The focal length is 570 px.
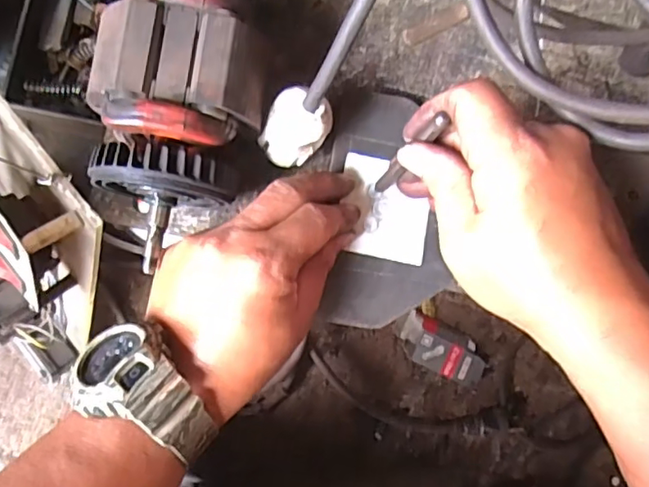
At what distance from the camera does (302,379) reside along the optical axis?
64.0 centimetres

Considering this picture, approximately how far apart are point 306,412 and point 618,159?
1.423ft

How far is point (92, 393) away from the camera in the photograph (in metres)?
0.26

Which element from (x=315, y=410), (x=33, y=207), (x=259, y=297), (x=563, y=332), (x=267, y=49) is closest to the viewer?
(x=563, y=332)

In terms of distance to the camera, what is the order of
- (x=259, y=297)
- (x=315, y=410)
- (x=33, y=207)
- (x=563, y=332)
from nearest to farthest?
(x=563, y=332) < (x=259, y=297) < (x=33, y=207) < (x=315, y=410)

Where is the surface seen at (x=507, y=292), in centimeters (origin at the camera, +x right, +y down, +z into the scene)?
(8.0, 2.2, 25.7)

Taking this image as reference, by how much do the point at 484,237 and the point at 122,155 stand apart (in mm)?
196

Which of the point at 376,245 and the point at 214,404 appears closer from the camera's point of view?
the point at 214,404

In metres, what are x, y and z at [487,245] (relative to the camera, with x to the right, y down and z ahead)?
(0.071, 0.001, 0.254)

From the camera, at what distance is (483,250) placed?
25.6cm

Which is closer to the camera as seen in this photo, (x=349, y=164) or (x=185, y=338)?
(x=185, y=338)

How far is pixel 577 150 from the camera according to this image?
25.0 centimetres

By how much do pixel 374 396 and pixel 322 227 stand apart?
40.0 cm

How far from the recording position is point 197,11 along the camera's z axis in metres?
0.28

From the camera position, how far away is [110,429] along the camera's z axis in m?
0.26

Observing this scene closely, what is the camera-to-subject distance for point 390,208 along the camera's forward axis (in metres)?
0.35

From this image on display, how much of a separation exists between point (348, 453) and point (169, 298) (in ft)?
1.38

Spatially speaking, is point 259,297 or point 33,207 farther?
point 33,207

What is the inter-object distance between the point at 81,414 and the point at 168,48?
0.18m

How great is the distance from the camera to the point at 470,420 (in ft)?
2.11

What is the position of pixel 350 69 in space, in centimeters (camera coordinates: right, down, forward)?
(1.7, -11.2, 36.9)

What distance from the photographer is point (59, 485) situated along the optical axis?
23.9 centimetres

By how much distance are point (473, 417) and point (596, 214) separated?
1.492ft
